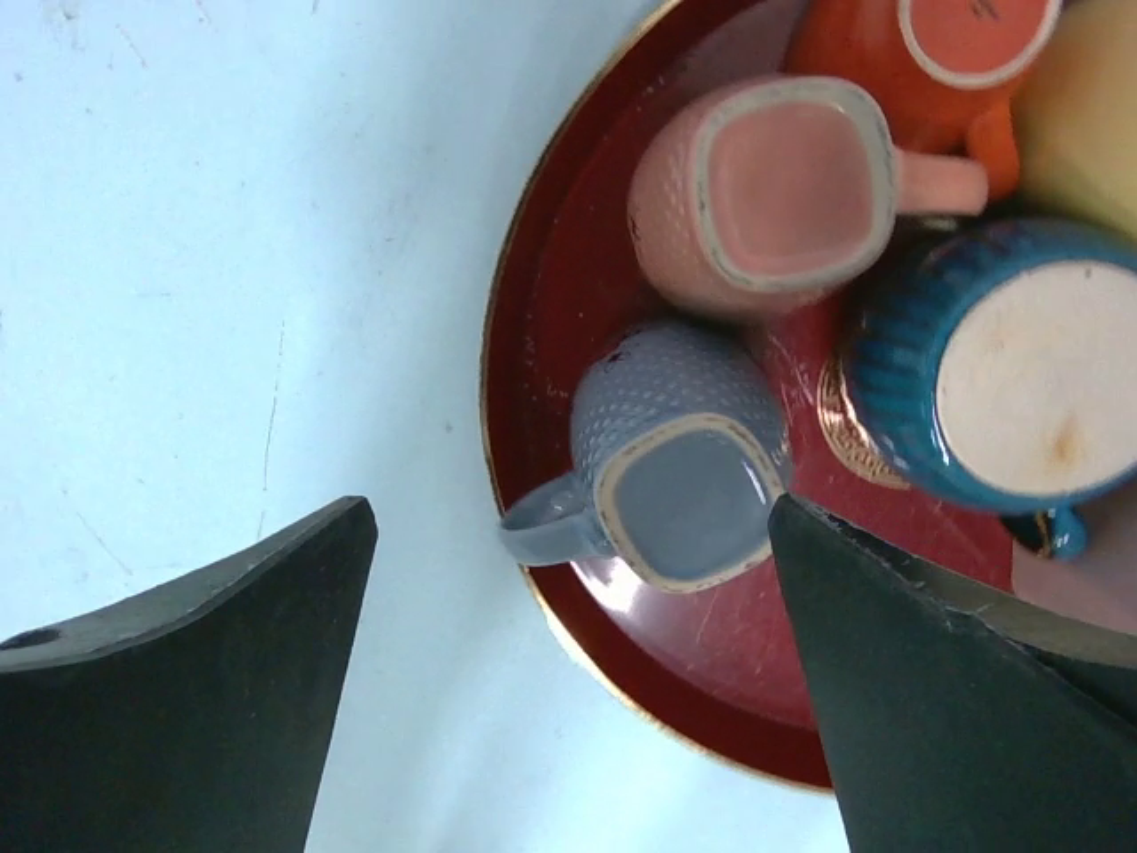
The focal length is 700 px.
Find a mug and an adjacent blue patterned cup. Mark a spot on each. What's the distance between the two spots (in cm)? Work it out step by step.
Mug: at (677, 478), depth ≈ 17.4 cm
Adjacent blue patterned cup: at (992, 350), depth ≈ 17.6 cm
Gap in the image plane ≈ 8.8 cm
Depth gap = 17.6 − 17.4 = 0.2 cm
Total distance = √(gap in the image plane² + depth gap²) = √(8.8² + 0.2²) = 8.8 cm
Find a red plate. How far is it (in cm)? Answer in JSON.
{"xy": [704, 658], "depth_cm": 26.8}
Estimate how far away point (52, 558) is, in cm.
28.1
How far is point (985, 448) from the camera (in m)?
0.18
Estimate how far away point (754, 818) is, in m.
0.29
